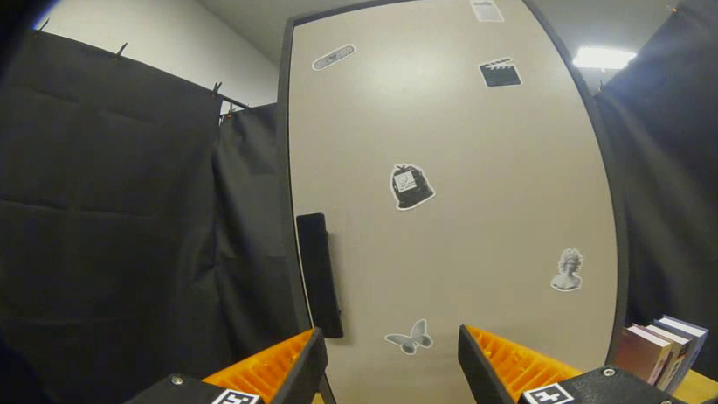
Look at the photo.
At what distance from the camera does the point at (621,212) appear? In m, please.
0.198 m.
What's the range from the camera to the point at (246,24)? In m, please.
1.953 m.
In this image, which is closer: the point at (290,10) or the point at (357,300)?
The point at (357,300).
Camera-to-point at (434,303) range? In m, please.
0.245 m.
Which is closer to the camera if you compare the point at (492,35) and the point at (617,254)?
The point at (617,254).
